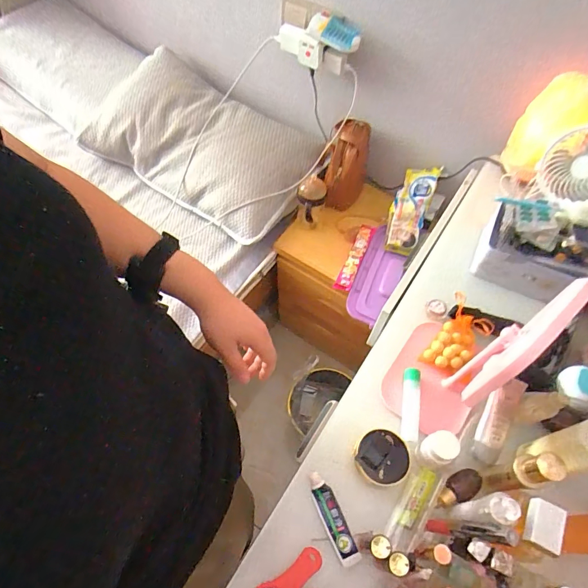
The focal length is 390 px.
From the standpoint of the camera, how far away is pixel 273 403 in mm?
1241

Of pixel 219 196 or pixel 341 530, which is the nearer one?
pixel 341 530

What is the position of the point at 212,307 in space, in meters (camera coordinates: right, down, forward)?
(-0.092, 0.016, 0.442)

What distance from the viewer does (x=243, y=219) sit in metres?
1.022

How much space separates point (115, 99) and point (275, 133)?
0.492 m

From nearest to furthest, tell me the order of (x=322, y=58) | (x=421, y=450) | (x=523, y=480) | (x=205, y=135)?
(x=523, y=480) → (x=421, y=450) → (x=322, y=58) → (x=205, y=135)

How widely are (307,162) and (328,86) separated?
19.7 centimetres

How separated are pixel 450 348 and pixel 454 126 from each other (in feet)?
2.220

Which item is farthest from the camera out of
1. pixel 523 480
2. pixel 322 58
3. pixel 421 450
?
pixel 322 58

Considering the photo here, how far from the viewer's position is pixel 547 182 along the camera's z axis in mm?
728

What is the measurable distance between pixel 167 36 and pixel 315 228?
2.580 feet

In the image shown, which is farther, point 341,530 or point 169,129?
point 169,129

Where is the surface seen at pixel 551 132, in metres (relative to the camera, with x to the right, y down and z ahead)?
(0.498, -0.310, 0.774)

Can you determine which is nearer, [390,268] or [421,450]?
[421,450]

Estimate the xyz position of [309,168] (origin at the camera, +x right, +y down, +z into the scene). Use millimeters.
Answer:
(40, -321, 1027)

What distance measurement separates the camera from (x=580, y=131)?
679 mm

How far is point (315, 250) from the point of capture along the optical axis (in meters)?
1.055

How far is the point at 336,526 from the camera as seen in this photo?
48.1 cm

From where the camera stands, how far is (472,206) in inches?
32.31

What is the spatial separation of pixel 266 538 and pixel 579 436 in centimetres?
39.2

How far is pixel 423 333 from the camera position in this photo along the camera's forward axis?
0.632m

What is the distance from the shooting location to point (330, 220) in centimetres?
108.7

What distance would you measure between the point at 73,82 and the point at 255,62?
0.563 metres
